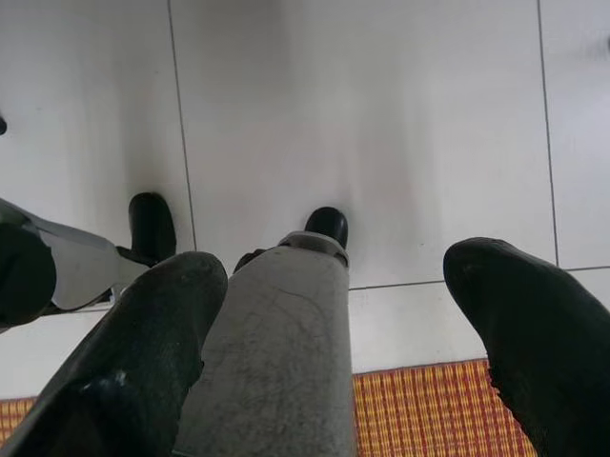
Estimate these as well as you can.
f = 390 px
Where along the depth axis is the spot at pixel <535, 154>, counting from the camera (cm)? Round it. around 57 centimetres
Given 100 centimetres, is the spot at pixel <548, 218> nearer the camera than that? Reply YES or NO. YES
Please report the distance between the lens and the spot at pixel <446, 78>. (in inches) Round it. around 23 inches
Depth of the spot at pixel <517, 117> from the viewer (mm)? around 567 millimetres
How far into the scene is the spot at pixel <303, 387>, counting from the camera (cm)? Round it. around 11 centimetres
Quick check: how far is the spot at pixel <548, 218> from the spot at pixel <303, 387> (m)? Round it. around 0.58 metres
